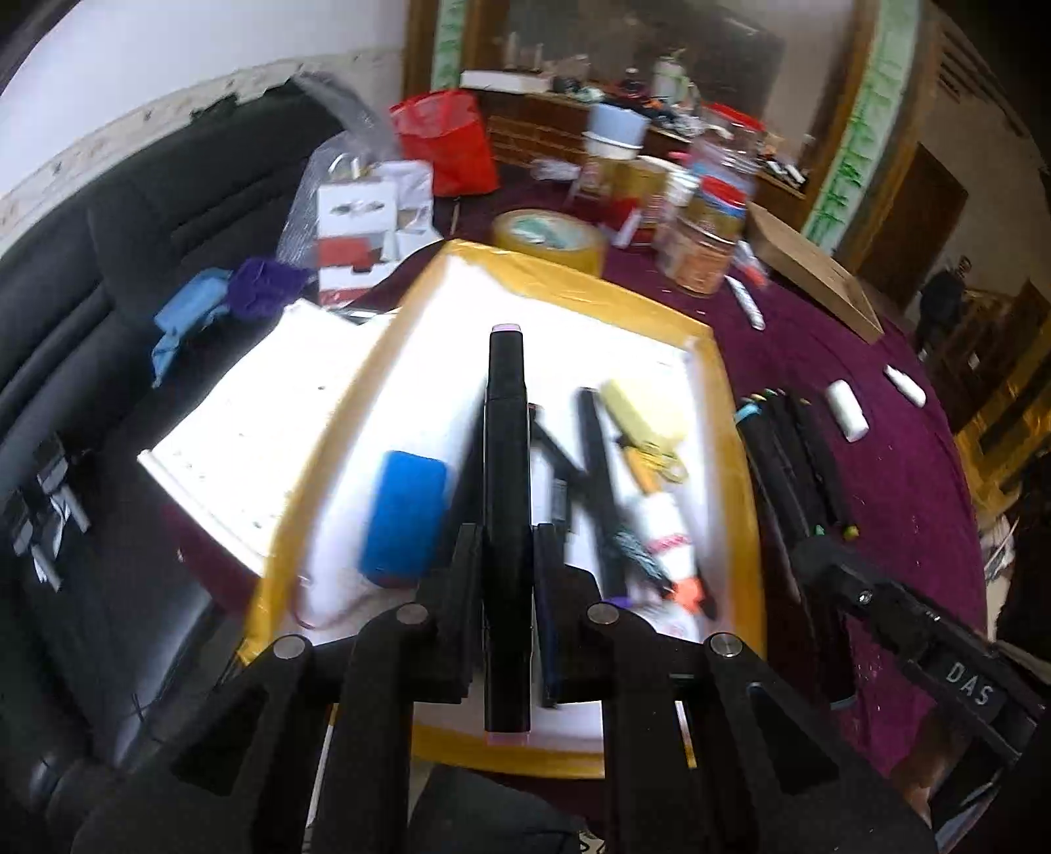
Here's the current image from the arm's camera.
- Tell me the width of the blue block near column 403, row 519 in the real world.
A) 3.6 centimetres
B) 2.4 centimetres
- A
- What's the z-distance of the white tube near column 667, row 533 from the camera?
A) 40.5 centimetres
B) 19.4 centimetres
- B
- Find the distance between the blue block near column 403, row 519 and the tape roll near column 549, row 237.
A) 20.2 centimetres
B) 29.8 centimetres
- B
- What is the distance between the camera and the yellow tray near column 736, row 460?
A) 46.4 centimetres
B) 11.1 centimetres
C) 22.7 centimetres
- C
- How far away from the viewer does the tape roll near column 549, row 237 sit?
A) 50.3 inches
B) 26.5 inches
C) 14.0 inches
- C
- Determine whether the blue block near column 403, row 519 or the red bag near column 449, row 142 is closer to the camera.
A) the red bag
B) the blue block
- B
